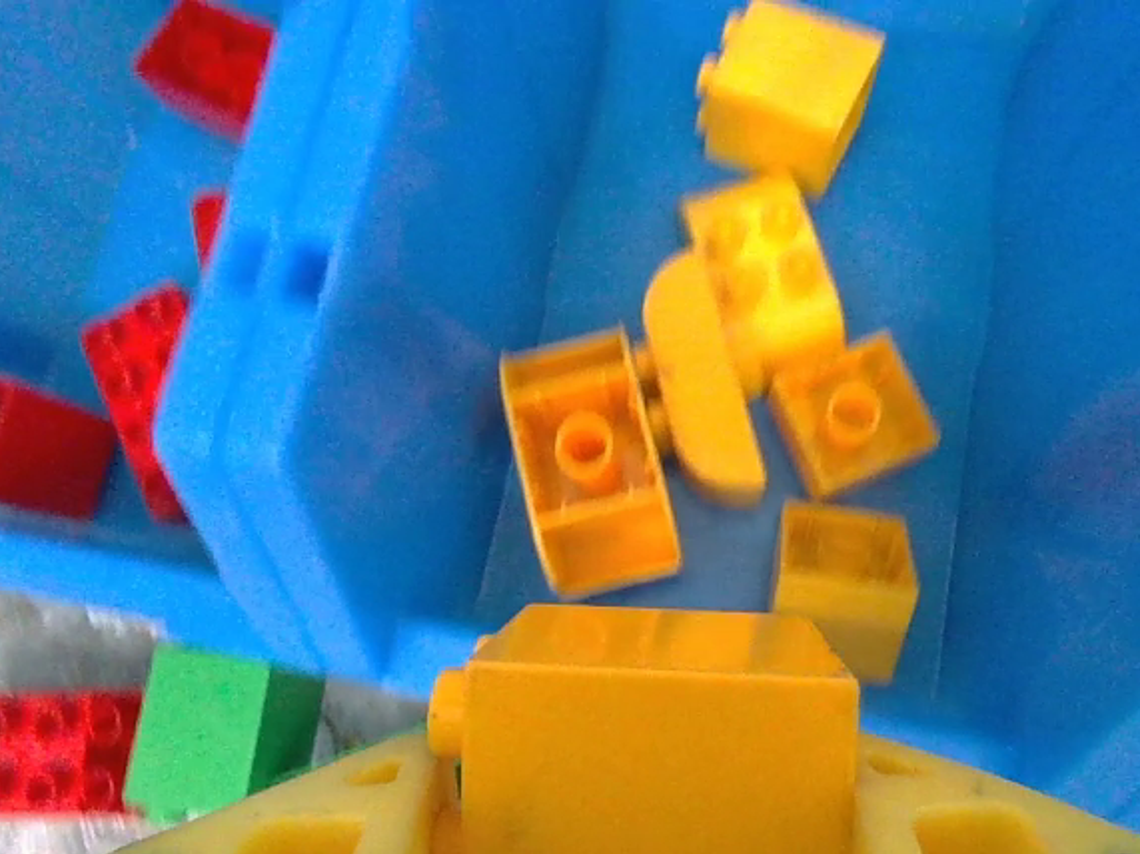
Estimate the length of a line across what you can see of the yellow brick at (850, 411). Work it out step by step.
Real span ≈ 3.4 cm
Endpoints: (826, 356), (877, 473)
Span in the image = √((877 − 826)² + (473 − 356)²) = 128 px
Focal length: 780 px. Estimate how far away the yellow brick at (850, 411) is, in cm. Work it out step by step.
Depth = focal length × real span / span in the image = 780 × 3.4 / 128 = 20.7 cm
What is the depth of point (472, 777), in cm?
7.4
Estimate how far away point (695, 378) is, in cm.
19.5
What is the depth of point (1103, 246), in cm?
15.1
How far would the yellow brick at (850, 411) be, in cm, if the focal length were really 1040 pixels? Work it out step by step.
Depth = focal length × real span / span in the image = 1040 × 3.4 / 128 = 27.6 cm
